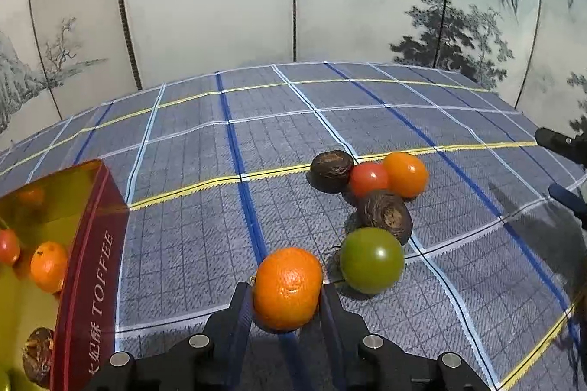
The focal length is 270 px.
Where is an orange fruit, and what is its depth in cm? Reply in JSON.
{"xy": [289, 276], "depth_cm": 10.8}
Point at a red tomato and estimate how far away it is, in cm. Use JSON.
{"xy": [368, 177], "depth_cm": 17.6}
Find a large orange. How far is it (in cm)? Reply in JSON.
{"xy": [56, 255], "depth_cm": 13.3}
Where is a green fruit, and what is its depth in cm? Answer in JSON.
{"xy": [371, 253], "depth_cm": 12.0}
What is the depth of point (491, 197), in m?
0.200
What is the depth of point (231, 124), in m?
0.282
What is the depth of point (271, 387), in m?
0.112
